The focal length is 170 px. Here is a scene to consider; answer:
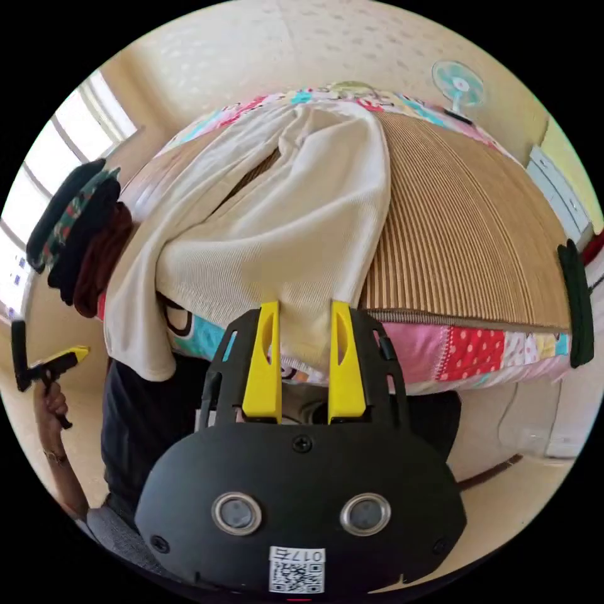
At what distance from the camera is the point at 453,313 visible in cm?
14.1

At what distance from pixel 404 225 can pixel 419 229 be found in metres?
0.02

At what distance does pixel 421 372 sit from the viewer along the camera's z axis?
0.16 m

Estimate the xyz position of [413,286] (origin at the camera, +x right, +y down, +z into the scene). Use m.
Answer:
(0.120, -0.022, 0.159)

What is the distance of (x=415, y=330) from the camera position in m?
0.15

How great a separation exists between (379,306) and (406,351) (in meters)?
0.06

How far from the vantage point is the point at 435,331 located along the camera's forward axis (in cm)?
15.0

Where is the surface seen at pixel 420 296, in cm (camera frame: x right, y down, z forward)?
(12.6, -1.2, 15.4)

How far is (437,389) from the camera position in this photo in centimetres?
16.4

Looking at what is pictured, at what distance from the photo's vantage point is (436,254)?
0.550 feet

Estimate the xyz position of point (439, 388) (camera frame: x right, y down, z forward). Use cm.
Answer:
(17.8, 10.1, 16.3)

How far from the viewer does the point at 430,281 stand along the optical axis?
0.16 meters

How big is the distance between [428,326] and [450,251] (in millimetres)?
111

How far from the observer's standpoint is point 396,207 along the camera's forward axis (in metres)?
0.20

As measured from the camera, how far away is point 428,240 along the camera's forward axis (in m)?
0.17

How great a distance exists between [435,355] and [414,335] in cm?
3.8
